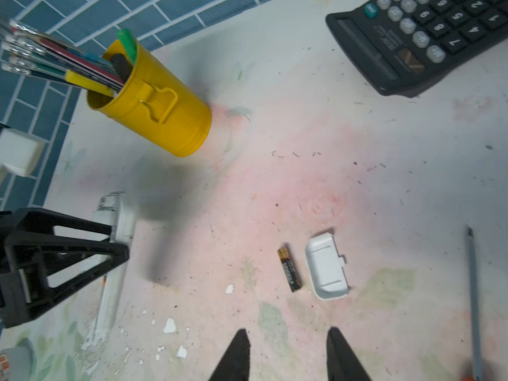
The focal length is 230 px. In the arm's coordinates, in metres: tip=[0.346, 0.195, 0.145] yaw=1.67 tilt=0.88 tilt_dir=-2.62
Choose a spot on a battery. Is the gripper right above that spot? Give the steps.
Battery: at (288, 268)
Where the gripper would land: (346, 311)
Gap right in the image ≈ -0.052 m
Gap up in the image ≈ 0.037 m
Image right, in the arm's axes = (cos(yaw), sin(yaw)) = (cos(1.67), sin(1.67)) = (-0.099, 0.995)
Image up, in the arm's axes = (-sin(yaw), cos(yaw)) = (-0.995, -0.099)
Move = gap right × image right + gap up × image up = -0.052 × (-0.099, 0.995) + 0.037 × (-0.995, -0.099) = (-0.032, -0.055) m
Goal = tip + move = (0.346, 0.195) + (-0.032, -0.055) = (0.314, 0.140) m
Distance to move = √((-0.032)² + (-0.055)²) = 0.064 m
Lined up (within 0.02 m)? 0.064 ≥ 0.02, so no
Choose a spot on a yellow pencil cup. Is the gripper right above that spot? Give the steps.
Yellow pencil cup: at (156, 107)
Where the gripper would land: (346, 311)
Gap right in the image ≈ -0.187 m
Gap up in the image ≈ 0.213 m
Image right, in the arm's axes = (cos(yaw), sin(yaw)) = (cos(1.67), sin(1.67)) = (-0.099, 0.995)
Image up, in the arm's axes = (-sin(yaw), cos(yaw)) = (-0.995, -0.099)
Move = gap right × image right + gap up × image up = -0.187 × (-0.099, 0.995) + 0.213 × (-0.995, -0.099) = (-0.193, -0.207) m
Goal = tip + move = (0.346, 0.195) + (-0.193, -0.207) = (0.153, -0.012) m
Distance to move = √((-0.193)² + (-0.207)²) = 0.283 m
Lined up (within 0.02 m)? 0.283 ≥ 0.02, so no
